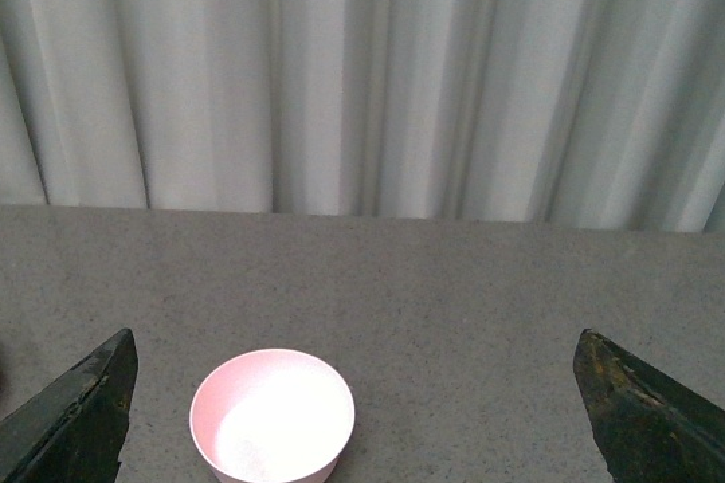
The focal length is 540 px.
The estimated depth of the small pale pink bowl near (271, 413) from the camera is 44 cm.
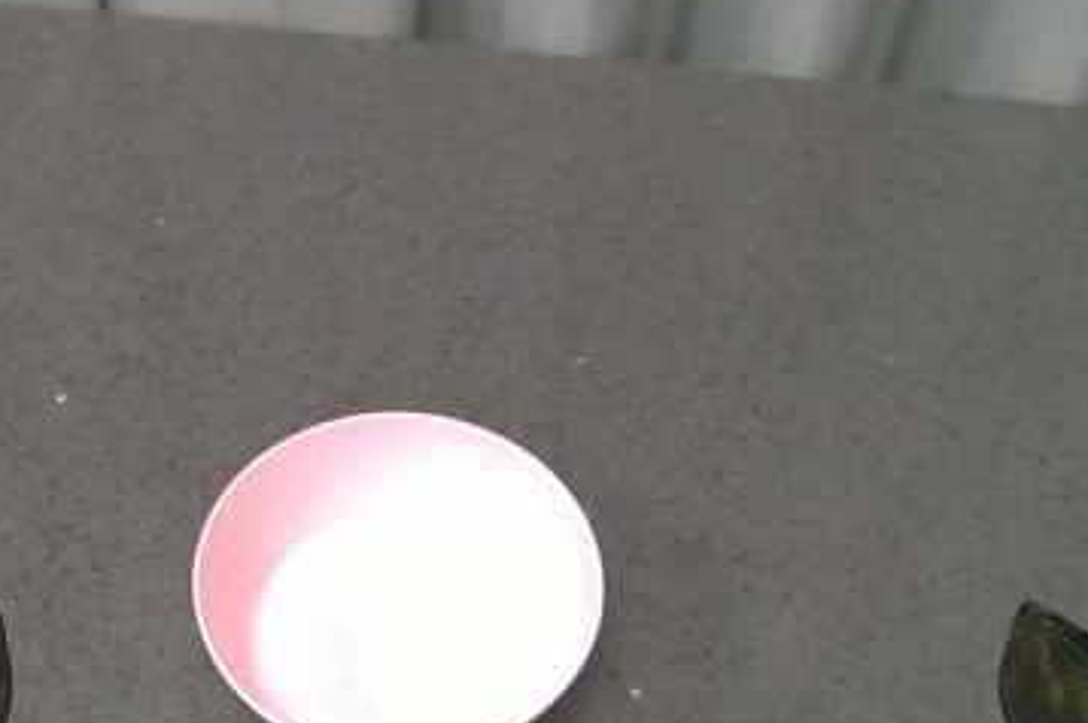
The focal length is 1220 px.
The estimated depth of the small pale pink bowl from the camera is 40 cm.
